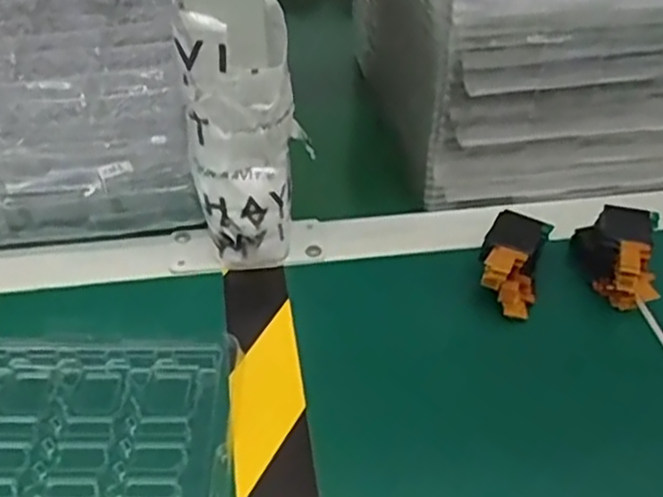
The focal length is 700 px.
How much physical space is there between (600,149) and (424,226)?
0.431 ft

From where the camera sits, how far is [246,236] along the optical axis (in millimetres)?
428

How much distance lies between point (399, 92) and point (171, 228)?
0.199 metres

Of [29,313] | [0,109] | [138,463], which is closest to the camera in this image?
[138,463]

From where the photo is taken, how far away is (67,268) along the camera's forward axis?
456 millimetres

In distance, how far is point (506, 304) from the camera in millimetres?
412

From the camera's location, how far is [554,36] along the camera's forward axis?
0.430 metres

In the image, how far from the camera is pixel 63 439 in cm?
35.5

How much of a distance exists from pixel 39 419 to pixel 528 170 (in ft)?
1.132

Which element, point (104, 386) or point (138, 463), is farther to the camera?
point (104, 386)

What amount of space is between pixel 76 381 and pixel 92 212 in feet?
0.393

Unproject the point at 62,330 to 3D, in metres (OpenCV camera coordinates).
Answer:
(-0.159, 0.048, 0.415)

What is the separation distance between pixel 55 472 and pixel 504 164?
33.5cm

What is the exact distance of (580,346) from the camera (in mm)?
453

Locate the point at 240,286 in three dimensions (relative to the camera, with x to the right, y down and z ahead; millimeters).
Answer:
(-58, 24, 450)

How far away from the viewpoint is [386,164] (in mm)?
577

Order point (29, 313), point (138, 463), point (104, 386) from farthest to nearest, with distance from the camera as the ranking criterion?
point (29, 313), point (104, 386), point (138, 463)

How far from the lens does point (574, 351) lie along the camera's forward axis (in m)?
0.458

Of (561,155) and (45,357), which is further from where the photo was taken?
(561,155)

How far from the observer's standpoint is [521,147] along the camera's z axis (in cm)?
48.1

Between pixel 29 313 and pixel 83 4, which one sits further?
pixel 83 4

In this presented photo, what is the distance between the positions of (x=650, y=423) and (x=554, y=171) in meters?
0.180

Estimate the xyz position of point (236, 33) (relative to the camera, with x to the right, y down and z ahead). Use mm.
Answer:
(-47, -106, 347)
